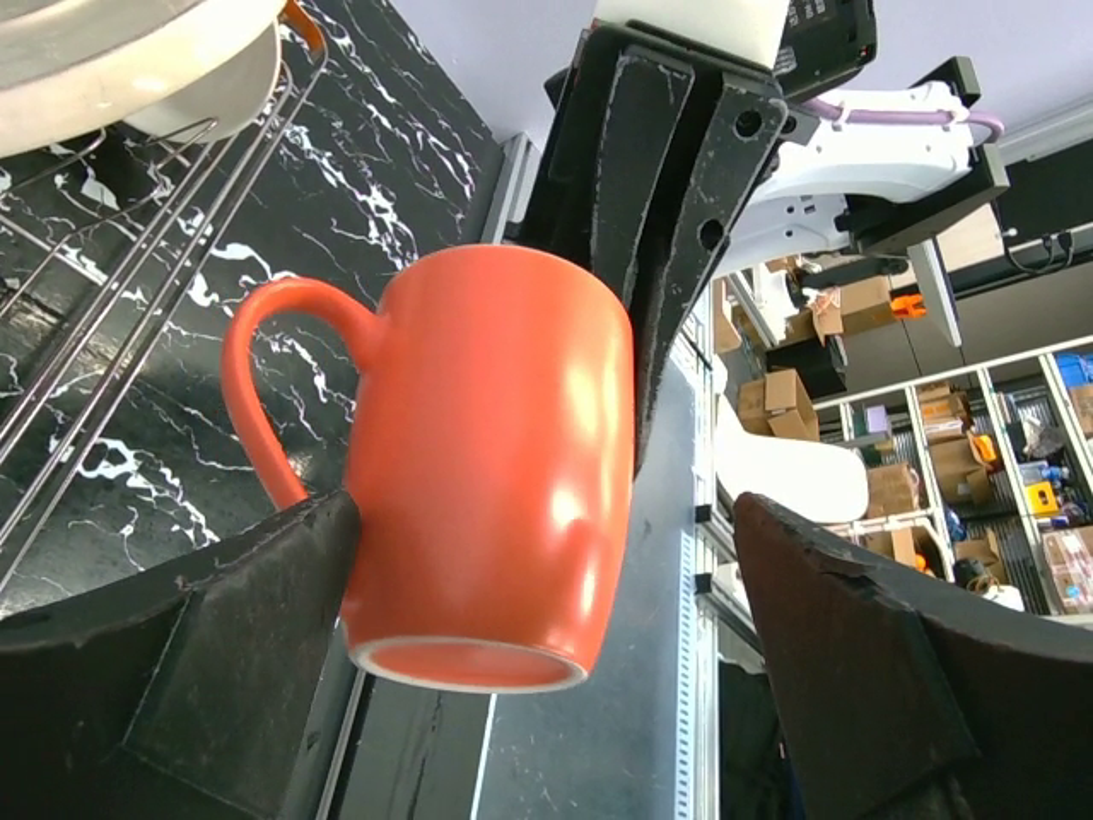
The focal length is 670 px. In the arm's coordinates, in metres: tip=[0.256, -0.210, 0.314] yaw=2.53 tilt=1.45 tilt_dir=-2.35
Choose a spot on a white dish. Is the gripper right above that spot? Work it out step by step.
White dish: at (118, 69)
Going straight down, the gripper lands at: (539, 502)
Offset right in the picture ≈ -0.088 m
Offset up in the picture ≈ 0.147 m
Picture right, in the arm's axes = (cos(yaw), sin(yaw)) = (cos(2.53), sin(2.53)) = (-0.819, 0.574)
Picture up, in the arm's axes = (-sin(yaw), cos(yaw)) = (-0.574, -0.819)
Move = offset right × picture right + offset up × picture up = -0.088 × (-0.819, 0.574) + 0.147 × (-0.574, -0.819) = (-0.012, -0.171) m
Target = tip + move = (0.256, -0.210) + (-0.012, -0.171) = (0.244, -0.381) m
Length of the move = √((-0.012)² + (-0.171)²) = 0.171 m
Lined up (within 0.02 m)? 0.171 ≥ 0.02, so no
